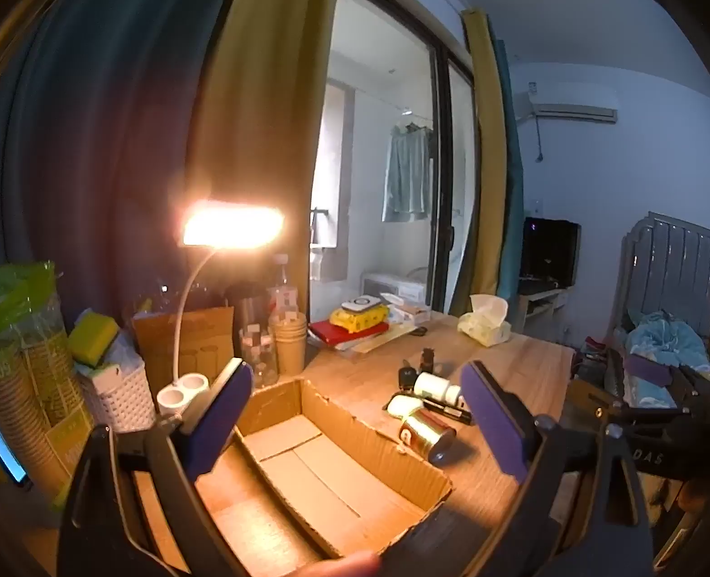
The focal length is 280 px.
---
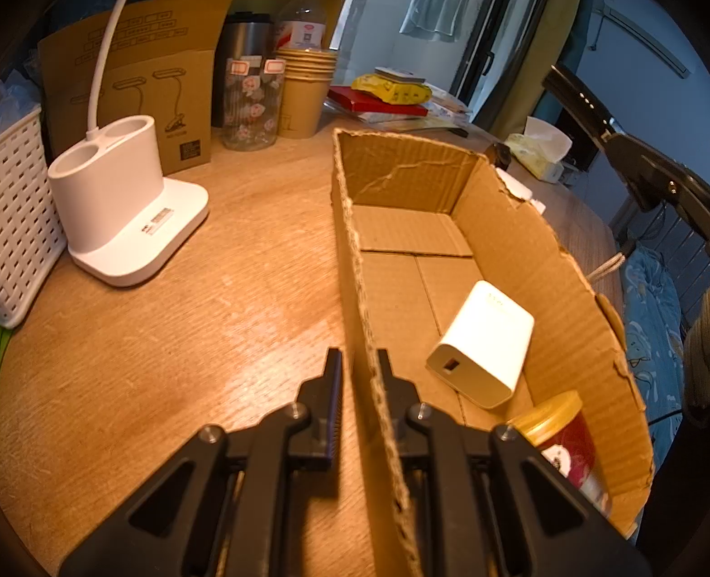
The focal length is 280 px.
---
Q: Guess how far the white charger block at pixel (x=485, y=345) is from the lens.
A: Around 12.2 centimetres.
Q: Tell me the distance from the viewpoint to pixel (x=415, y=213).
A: Around 22.5 centimetres.
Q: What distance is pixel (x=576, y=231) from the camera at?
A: Roughly 34.2 centimetres from the viewpoint.
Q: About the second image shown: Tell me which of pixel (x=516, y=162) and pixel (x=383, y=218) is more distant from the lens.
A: Looks like pixel (x=516, y=162).
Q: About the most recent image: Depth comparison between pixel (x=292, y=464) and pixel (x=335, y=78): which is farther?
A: I'd go with pixel (x=335, y=78).
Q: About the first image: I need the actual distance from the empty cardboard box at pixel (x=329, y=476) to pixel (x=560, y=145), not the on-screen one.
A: The distance is about 256.1 centimetres.
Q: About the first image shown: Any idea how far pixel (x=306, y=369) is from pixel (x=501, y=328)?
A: roughly 48.3 centimetres
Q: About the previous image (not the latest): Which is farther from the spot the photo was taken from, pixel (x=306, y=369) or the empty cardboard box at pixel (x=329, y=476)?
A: It's pixel (x=306, y=369).
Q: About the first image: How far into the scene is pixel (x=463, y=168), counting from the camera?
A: The depth is 156.7 centimetres.
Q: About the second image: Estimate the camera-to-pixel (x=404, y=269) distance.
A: Approximately 18.4 centimetres.
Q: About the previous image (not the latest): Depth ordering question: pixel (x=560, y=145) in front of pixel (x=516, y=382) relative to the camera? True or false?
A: False.
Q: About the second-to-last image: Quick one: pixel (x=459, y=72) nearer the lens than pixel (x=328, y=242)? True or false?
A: True.
